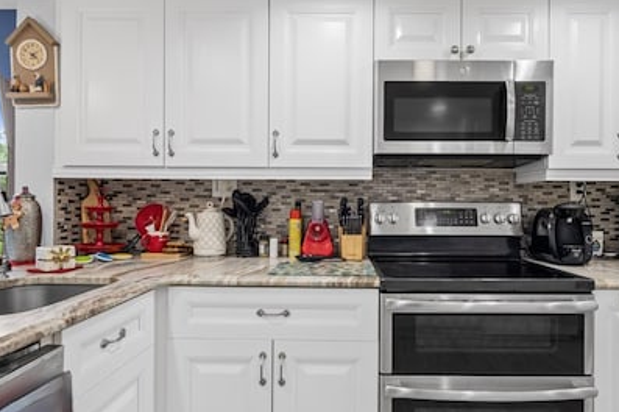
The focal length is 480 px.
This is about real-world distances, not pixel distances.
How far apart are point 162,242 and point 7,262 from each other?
2.21 feet

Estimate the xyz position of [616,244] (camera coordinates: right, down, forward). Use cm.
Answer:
(156, 19, 234)

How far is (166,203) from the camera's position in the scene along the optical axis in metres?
2.49

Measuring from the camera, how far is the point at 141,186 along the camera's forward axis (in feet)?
8.20

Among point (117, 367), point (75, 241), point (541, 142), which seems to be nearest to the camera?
point (117, 367)

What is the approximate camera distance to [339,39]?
6.81 feet

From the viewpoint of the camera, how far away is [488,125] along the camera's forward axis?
6.54 ft

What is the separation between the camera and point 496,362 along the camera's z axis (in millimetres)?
1666

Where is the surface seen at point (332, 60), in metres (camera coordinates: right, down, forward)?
(0.11, -0.64, 2.08)

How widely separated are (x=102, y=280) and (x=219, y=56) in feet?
3.45

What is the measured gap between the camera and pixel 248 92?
212 cm

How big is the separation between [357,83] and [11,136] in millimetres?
1679

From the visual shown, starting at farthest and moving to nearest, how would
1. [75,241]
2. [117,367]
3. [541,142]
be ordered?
[75,241]
[541,142]
[117,367]

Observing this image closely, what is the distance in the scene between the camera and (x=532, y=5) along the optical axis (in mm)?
2012

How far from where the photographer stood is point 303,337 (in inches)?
69.2

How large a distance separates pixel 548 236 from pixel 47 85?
91.0 inches

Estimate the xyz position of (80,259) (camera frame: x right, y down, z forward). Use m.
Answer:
(-0.99, 0.23, 2.15)

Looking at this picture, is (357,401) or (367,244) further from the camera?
(367,244)

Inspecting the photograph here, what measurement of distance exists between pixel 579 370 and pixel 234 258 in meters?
1.51

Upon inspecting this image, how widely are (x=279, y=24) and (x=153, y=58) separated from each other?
1.90 feet

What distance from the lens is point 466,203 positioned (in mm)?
2265

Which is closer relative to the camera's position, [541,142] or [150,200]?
[541,142]
